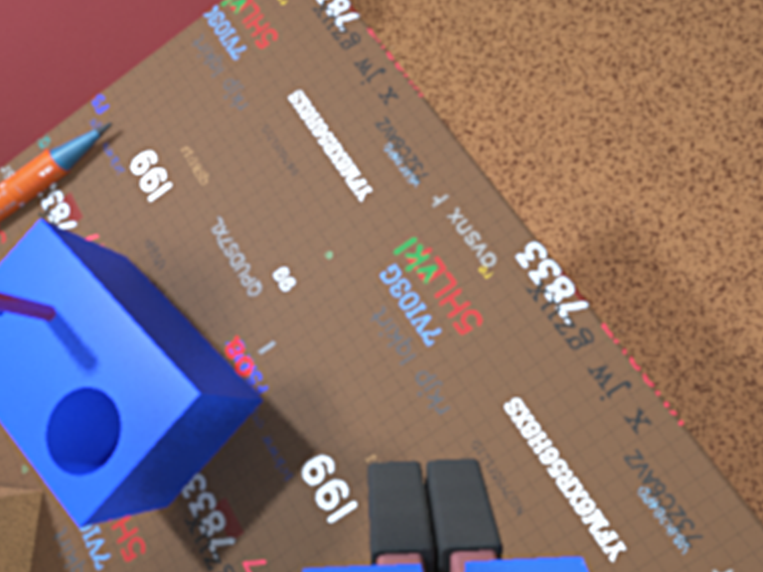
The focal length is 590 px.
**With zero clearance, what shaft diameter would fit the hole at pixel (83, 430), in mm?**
37mm.

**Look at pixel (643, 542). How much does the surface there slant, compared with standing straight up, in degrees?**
90 degrees.

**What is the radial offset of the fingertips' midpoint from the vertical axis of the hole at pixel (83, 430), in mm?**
158mm.

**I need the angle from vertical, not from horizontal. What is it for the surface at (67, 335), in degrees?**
90 degrees.

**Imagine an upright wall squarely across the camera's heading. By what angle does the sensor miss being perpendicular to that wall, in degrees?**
18 degrees.

